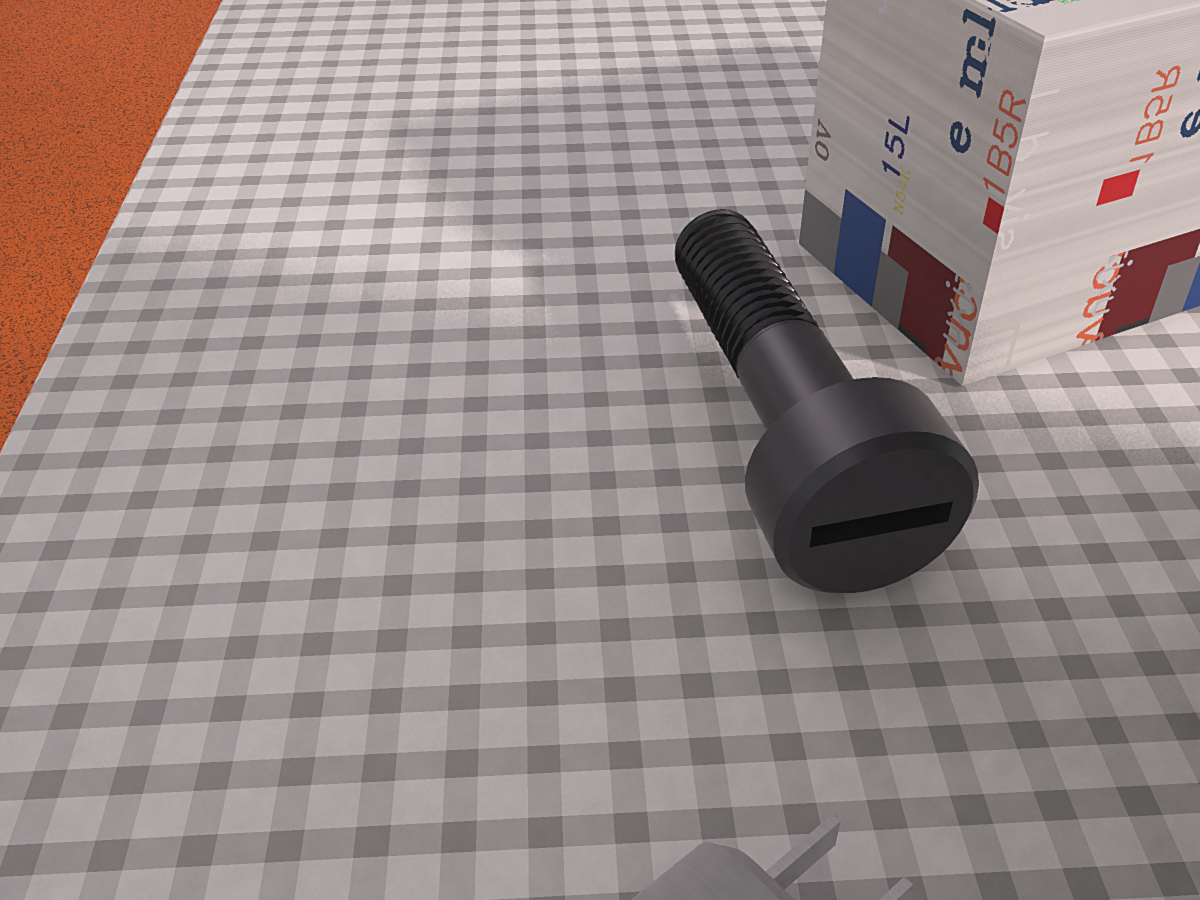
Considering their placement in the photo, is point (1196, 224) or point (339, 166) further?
point (339, 166)

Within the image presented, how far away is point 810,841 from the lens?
0.17 meters

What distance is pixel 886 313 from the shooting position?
0.938 feet

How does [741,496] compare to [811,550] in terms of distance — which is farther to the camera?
[741,496]

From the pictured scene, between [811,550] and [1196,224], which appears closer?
[811,550]

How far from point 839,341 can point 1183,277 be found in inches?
3.18

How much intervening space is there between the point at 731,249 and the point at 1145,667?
0.12 m

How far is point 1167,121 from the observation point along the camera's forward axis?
0.801ft

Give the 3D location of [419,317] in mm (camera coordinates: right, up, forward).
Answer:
(-43, 32, 291)

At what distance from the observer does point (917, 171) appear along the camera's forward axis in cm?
26.0

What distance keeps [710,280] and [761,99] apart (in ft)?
0.47

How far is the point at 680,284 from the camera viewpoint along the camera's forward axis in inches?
11.83

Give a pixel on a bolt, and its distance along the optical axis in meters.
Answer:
(840, 449), 0.198 meters

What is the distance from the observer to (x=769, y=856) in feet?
0.60

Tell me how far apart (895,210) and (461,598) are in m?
0.13

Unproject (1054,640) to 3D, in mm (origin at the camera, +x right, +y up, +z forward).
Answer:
(80, -34, 213)

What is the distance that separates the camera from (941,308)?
266mm

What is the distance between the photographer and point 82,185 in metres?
1.96
